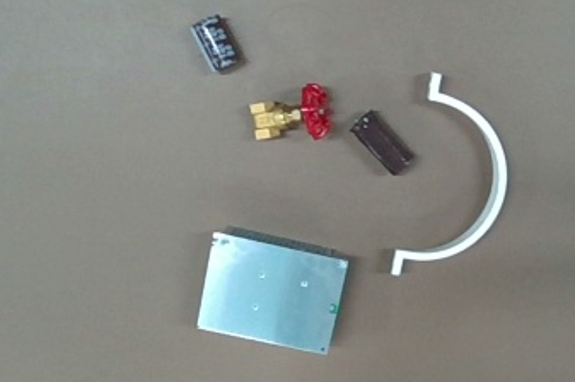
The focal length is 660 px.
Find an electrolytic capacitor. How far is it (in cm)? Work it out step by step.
Location: (383, 145)
Endpoints: (360, 117), (407, 168)
Span in the image = sqrt((407 - 360)^2 + (168 - 117)^2) = 69 px
Real span: about 6.6 cm
Depth = focal length * real span / span in the image = 660 * 6.6 / 69 = 63.1 cm
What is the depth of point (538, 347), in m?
0.685
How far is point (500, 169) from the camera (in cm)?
62.7
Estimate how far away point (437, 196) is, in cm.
65.6
